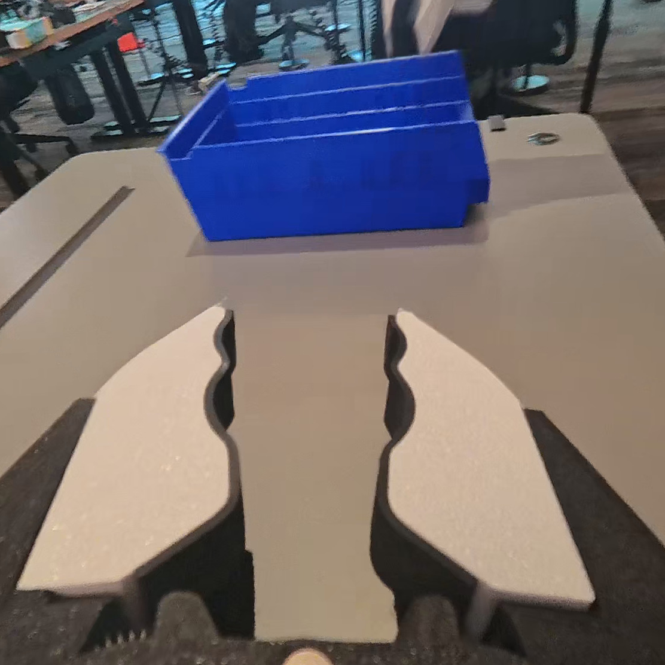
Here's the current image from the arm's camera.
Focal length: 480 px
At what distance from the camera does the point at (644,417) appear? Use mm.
Its depth is about 290 millimetres.
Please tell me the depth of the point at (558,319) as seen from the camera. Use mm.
360 millimetres from the camera.
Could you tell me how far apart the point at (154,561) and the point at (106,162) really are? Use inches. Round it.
I get 32 inches.
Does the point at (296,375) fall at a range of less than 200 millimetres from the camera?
No
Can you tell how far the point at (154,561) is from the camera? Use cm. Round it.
The camera is 6 centimetres from the point at (154,561).
